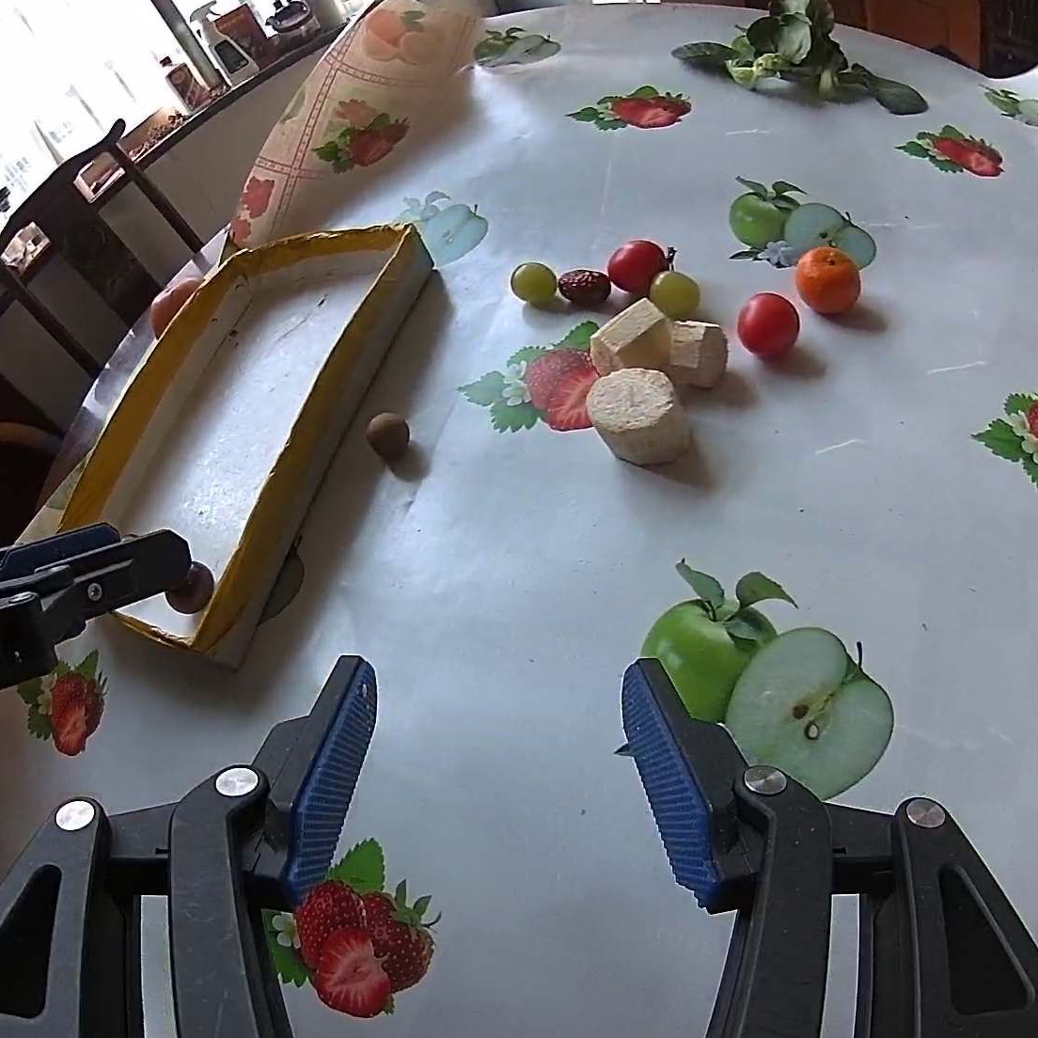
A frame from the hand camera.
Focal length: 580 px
- Suppose the small orange @ column 826, row 278 and the brown round fruit @ column 387, row 435 swapped spots. In the image, which side of the small orange @ column 826, row 278 would the brown round fruit @ column 387, row 435 then be on: left or right?
= right
- A tight bounding box around the pale chunk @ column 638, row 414 must grow to also include the brown round fruit @ column 387, row 435. Which side edge has to be pushed outward, the right or left one?
= left
